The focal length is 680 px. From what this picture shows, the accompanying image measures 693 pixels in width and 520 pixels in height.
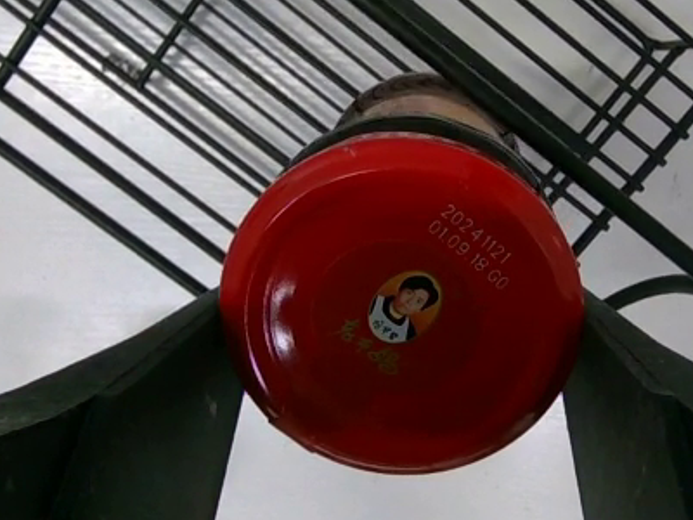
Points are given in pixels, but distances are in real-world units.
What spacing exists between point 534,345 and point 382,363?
0.028m

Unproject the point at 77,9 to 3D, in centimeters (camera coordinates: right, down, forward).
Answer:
(-15.0, -14.0, 38.9)

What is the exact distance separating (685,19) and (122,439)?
367mm

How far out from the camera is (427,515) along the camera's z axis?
17.87 inches

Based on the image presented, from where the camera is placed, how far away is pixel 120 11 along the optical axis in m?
0.387

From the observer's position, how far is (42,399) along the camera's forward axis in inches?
3.51

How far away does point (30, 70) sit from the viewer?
40.4cm

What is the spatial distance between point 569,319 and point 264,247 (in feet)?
0.181

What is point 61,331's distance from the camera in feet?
1.474

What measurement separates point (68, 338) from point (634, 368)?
0.418m

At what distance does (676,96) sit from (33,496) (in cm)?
37.6

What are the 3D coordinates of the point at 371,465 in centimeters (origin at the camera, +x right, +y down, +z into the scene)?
(0.5, 3.9, 13.5)

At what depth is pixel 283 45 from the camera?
38.1 cm

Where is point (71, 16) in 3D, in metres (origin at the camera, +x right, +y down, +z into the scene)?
(-0.154, -0.137, 0.392)

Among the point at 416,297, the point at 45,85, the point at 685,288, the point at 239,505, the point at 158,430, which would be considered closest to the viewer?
the point at 158,430

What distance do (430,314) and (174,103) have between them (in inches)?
12.36

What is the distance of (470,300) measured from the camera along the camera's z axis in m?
0.121

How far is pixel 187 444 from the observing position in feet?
0.371

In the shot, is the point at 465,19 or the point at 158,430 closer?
the point at 158,430

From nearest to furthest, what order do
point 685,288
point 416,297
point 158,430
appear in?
point 158,430, point 416,297, point 685,288

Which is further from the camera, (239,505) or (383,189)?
(239,505)

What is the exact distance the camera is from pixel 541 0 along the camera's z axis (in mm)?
355

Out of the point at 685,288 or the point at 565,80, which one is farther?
the point at 565,80
